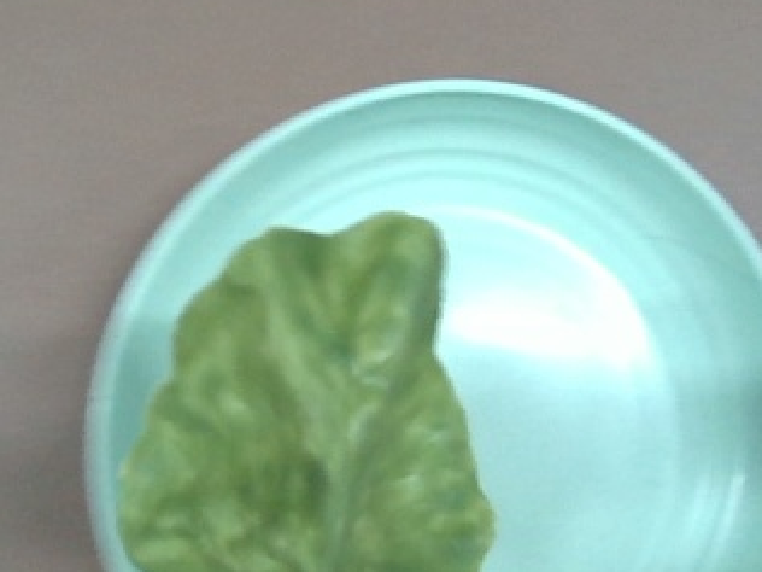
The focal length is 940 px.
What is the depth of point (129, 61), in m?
0.272
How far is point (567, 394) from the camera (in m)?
0.274
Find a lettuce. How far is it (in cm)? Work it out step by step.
Pixel: (317, 479)
Endpoints: (122, 531), (476, 467)
Apparent span = sqrt((476 - 122)**2 + (531 - 467)**2) = 360 px
True span ~ 6.4 cm
Distance from the camera = focal length * true span / apparent span = 940 * 6.4 / 360 = 16.7 cm
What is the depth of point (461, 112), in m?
0.259
